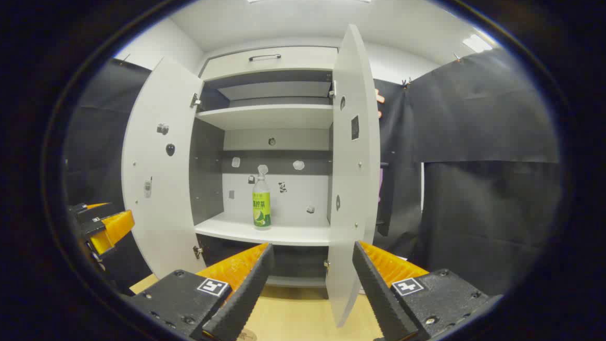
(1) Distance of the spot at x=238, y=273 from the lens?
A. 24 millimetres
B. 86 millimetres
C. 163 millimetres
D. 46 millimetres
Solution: B.
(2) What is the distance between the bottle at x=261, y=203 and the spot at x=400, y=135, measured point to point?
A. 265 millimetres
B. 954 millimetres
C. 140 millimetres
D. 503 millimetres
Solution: B.
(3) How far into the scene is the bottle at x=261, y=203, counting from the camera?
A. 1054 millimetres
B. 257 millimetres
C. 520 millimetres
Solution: C.
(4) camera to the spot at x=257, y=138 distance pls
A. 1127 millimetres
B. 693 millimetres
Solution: B.
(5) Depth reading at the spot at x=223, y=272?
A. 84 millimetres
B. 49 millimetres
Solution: A.
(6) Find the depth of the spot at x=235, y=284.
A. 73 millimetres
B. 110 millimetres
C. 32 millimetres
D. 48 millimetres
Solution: A.
